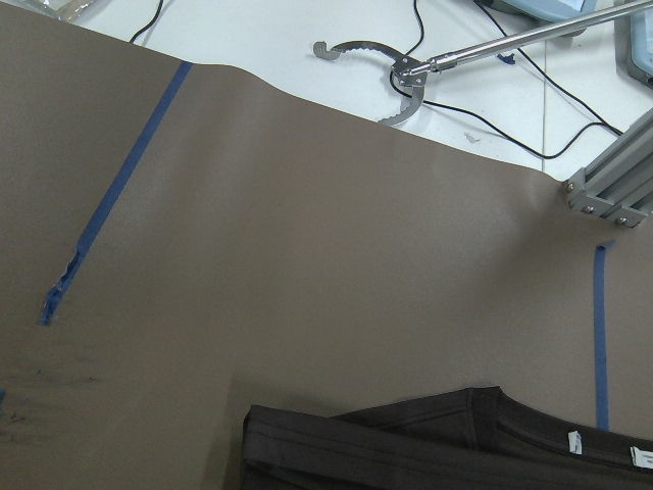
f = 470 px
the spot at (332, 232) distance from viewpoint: 38.0 centimetres
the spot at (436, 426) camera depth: 32.5 centimetres
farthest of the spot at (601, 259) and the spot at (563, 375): the spot at (601, 259)
